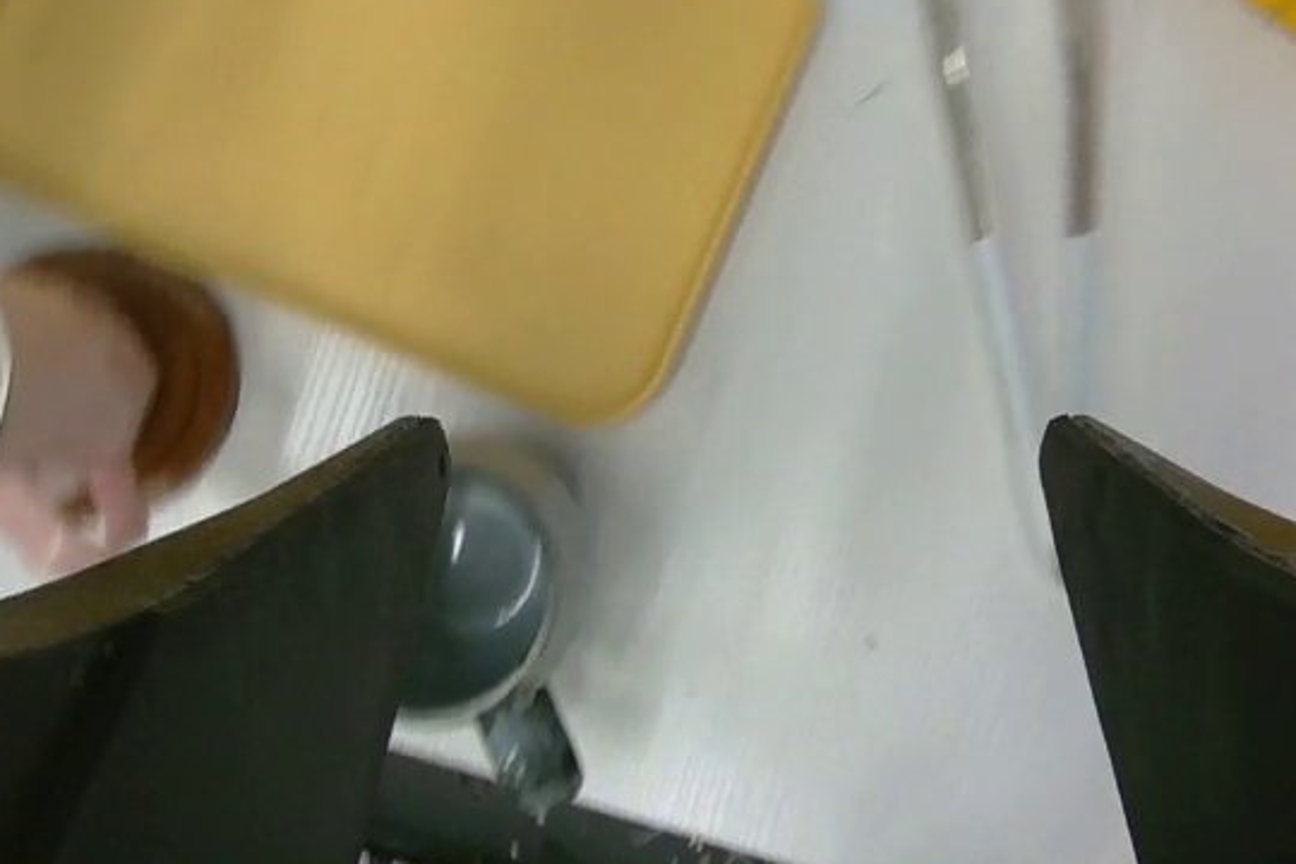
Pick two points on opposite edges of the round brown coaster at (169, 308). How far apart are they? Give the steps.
True size ~ 9.3 cm
Edge pixels: (96, 249), (213, 450)
Size in the image = sqrt((213 - 96)**2 + (450 - 249)**2) = 233 px
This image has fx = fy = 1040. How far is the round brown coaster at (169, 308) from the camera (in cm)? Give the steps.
Depth = focal length * true size / size in the image = 1040 * 9.3 / 233 = 41.5 cm
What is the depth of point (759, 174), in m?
0.428
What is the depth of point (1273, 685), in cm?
8.4
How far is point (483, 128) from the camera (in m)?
0.421
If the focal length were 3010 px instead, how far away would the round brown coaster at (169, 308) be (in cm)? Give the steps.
Depth = focal length * true size / size in the image = 3010 * 9.3 / 233 = 120.1 cm
